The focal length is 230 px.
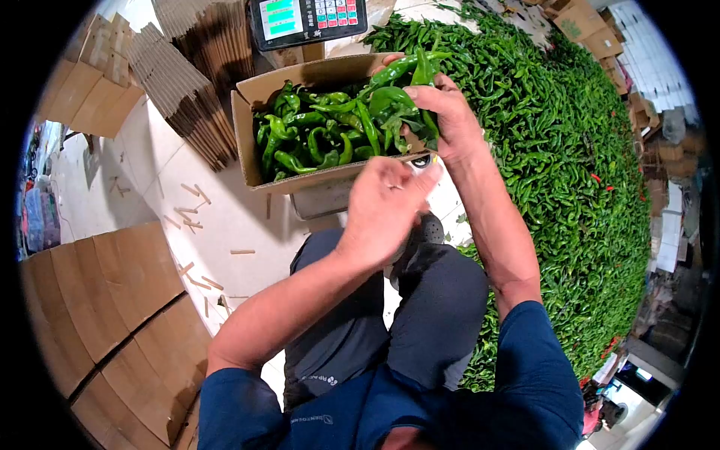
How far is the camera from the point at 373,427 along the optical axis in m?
0.171

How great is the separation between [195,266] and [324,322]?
0.649 m

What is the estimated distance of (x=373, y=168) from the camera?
0.784 feet

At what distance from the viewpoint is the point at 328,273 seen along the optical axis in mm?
220

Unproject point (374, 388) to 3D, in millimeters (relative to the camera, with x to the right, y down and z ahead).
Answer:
(11, 213, 250)

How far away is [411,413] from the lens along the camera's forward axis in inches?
7.19

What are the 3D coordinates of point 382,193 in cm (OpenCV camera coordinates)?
(1.5, -3.3, 22.4)

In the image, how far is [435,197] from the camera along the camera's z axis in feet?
2.455

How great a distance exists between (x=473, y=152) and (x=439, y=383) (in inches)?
14.39

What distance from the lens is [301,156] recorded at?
39.5 centimetres

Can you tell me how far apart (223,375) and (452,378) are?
1.143 ft

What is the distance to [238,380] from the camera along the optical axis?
0.661ft

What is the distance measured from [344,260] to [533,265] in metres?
0.273

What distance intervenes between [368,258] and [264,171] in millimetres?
268

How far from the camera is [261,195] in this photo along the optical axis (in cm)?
66.0

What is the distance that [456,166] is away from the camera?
26.7 centimetres

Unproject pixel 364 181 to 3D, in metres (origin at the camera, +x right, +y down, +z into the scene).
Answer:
(-0.002, -0.047, 0.230)
